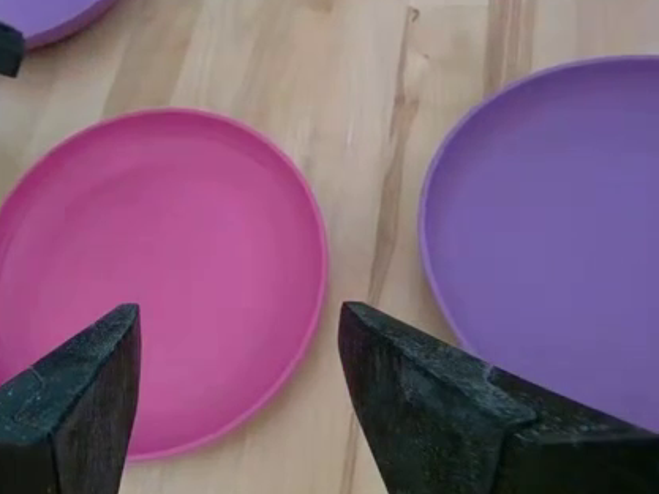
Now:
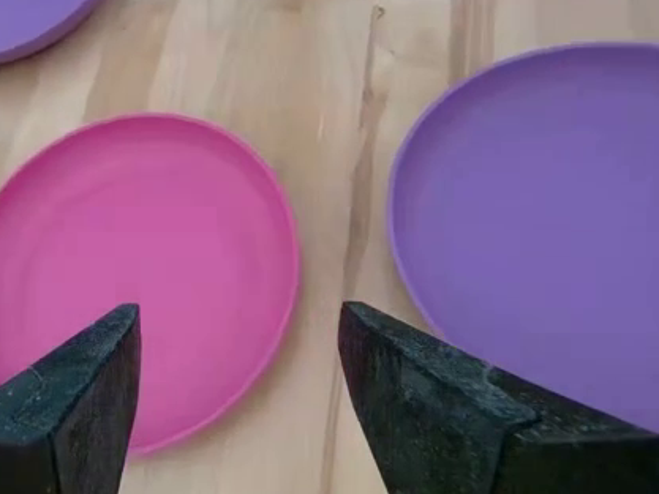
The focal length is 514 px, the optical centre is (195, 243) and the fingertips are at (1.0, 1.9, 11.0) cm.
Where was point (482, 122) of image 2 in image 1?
[519, 132]
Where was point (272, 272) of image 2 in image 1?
[298, 276]
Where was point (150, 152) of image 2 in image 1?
[174, 148]
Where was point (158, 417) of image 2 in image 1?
[180, 418]
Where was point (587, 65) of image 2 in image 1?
[630, 79]
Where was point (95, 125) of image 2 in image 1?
[119, 119]
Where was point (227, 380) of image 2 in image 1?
[251, 383]
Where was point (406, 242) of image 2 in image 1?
[438, 250]
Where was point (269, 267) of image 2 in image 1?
[295, 271]
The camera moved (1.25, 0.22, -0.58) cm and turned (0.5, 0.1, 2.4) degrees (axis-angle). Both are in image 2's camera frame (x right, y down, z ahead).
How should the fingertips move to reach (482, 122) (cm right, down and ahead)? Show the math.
Same point in image 1: (519, 132)
Lens distortion: small
With the camera's turn undone = (519, 132) rotated by (-0.5, -0.1, -2.4) degrees = (512, 123)
Parallax in x = 512 - 482 = 30 px
Pixels from centre = 512 - 195 = 317 px
Depth = (focal length * move right - pixels from centre * move ahead) / parallax = (514 * 1.25 - 317 * (-0.58)) / 30 = (642.5 - (-183.86)) / 30 = 826.36 / 30 = 27.5 cm
Right of the camera: about 15.6 cm
Down from the camera: about -6.6 cm
From the fingertips = (right, down, depth) - fingertips = (15.6, -6.6, 27.5) - (1.0, 1.9, 11.0) = (14.6, -8.5, 16.5) cm
Between the fingers? no
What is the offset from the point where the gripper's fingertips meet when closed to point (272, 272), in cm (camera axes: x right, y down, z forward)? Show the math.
Same point in image 1: (298, 276)
Lens distortion: small
With the camera's turn undone = (298, 276) rotated by (-0.5, -0.1, -2.4) degrees = (299, 276)
Parallax in x = 299 - 272 = 27 px
Pixels from centre = 299 - 195 = 104 px
Depth = (focal length * move right - pixels from centre * move ahead) / parallax = (514 * 1.25 - 104 * (-0.58)) / 27 = (642.5 - (-60.32)) / 27 = 702.82 / 27 = 26.0 cm
Right of the camera = (x - centre x) * depth / focal length = (272 - 195) * 26.0 / 514 = 3.9 cm
Down from the camera = (y - centre y) * depth / focal length = (272 - 243) * 26.0 / 514 = 1.5 cm
From the fingertips = (right, down, depth) - fingertips = (3.9, 1.5, 26.0) - (1.0, 1.9, 11.0) = (2.9, -0.4, 15.0) cm
Between the fingers? no
